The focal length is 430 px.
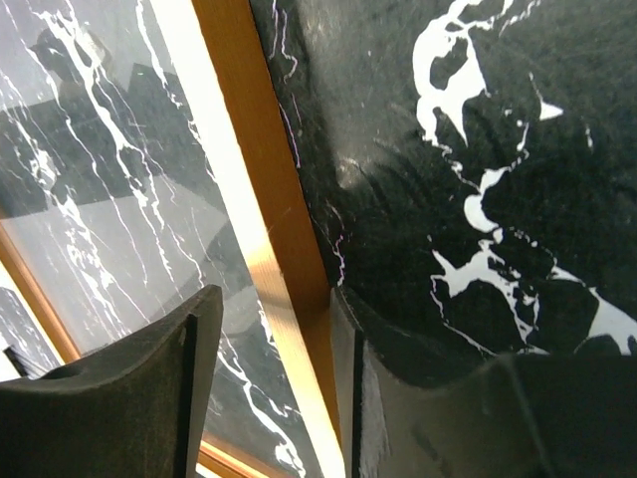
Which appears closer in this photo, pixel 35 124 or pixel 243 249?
pixel 243 249

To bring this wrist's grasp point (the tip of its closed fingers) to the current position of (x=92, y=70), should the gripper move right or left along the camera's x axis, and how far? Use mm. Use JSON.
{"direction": "left", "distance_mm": 80}

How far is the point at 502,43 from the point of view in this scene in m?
0.088

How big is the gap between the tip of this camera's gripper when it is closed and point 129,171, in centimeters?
10.1

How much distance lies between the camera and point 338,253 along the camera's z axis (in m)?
0.144

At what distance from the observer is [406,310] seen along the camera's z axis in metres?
0.138

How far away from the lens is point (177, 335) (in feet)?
0.315

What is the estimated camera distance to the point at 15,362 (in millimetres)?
770

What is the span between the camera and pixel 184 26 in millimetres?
116

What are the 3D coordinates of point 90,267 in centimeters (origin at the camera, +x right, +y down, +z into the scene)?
(-15.8, 2.0, 28.9)

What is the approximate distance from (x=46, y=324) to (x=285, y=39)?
0.408 metres

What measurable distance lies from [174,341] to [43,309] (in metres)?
0.393

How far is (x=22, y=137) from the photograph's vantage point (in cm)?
25.3

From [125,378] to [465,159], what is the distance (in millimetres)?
86

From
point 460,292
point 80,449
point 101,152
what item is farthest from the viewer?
point 101,152

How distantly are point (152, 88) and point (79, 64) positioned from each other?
4.9 cm

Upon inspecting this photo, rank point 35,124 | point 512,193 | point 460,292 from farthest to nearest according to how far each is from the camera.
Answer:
point 35,124, point 460,292, point 512,193

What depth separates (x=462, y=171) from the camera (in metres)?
0.106

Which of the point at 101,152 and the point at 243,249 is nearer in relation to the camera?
the point at 243,249

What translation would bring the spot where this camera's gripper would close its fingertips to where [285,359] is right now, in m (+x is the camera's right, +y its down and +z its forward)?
(0.003, 0.027, 0.014)

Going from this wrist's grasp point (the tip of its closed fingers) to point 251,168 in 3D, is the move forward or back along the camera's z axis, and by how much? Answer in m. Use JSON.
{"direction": "back", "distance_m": 0.022}

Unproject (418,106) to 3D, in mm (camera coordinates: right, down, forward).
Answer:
(24, -32, 104)

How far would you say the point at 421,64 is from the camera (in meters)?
0.099

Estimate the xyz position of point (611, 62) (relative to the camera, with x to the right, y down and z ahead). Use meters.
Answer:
(0.053, -0.032, 0.080)

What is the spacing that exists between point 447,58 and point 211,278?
0.142 m

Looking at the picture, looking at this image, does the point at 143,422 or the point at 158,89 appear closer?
the point at 143,422
